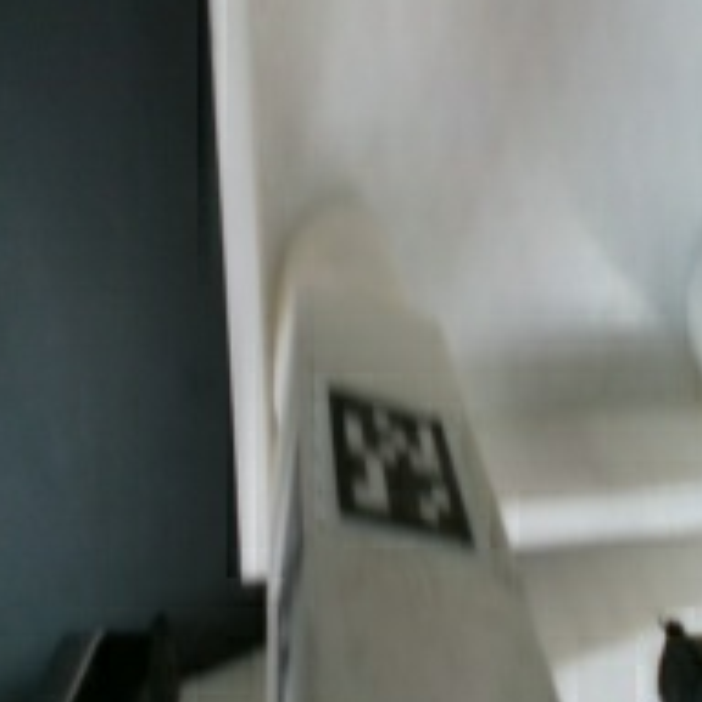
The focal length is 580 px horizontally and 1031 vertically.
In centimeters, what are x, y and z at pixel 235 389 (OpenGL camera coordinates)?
(-2.4, -0.5, -12.4)

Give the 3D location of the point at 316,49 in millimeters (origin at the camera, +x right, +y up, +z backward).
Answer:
(-8, 40, -136)

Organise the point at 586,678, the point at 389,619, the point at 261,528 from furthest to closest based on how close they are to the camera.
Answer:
the point at 586,678 > the point at 261,528 > the point at 389,619

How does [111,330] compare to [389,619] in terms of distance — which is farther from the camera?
[111,330]

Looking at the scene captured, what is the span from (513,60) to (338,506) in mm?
91

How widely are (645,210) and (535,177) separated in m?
0.032

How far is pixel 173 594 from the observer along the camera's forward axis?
0.557 feet

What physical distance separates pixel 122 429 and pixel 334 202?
66mm

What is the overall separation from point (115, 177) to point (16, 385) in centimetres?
4.1

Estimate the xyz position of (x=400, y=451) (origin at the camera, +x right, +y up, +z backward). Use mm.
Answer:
(8, -9, -90)

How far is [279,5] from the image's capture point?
13.3 cm

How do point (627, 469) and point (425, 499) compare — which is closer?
point (425, 499)

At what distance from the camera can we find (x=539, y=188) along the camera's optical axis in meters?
0.150

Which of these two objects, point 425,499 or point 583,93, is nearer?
point 425,499

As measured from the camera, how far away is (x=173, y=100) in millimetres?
138

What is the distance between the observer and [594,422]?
0.161 metres

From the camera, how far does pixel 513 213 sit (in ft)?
0.493

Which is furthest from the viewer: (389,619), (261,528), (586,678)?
(586,678)

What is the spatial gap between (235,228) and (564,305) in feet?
0.302

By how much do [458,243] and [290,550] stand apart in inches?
3.22

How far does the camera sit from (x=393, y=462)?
88 mm

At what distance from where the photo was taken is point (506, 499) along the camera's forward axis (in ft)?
0.468

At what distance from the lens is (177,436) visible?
0.159m
